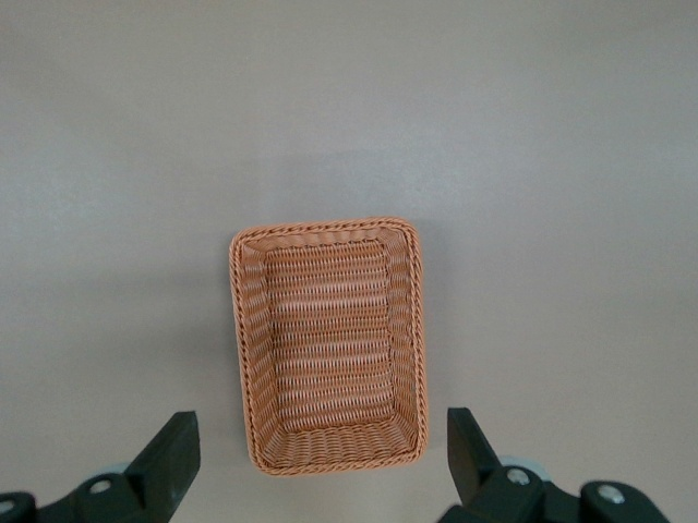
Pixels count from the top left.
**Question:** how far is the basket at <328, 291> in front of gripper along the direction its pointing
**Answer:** 43.8 centimetres.

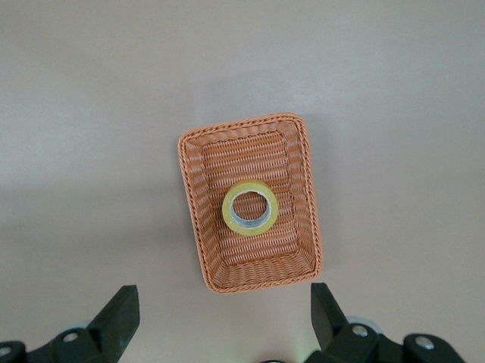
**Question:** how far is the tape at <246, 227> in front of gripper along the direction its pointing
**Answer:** 42.3 centimetres.

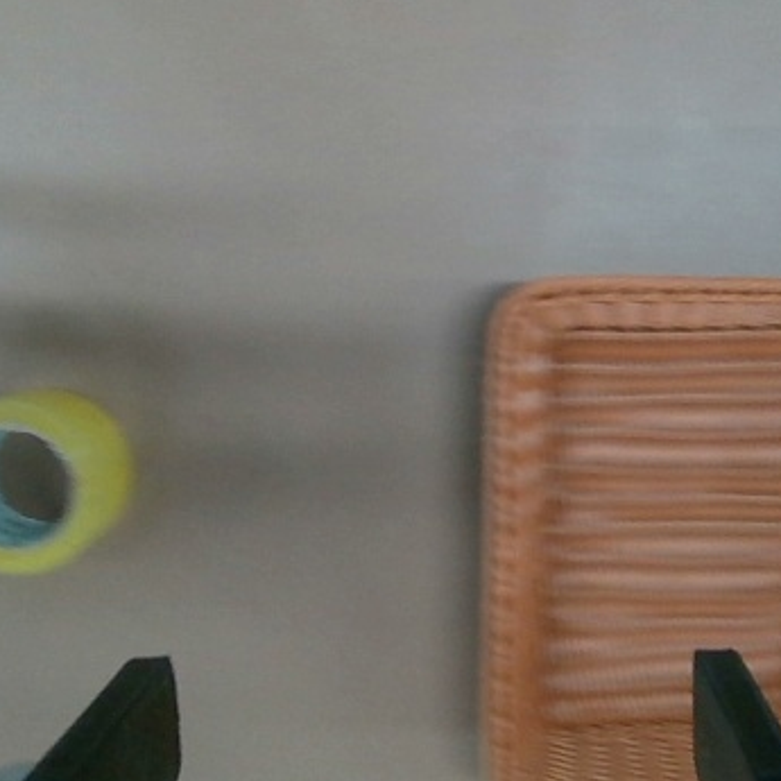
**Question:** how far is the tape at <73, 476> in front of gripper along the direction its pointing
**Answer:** 35.5 centimetres.

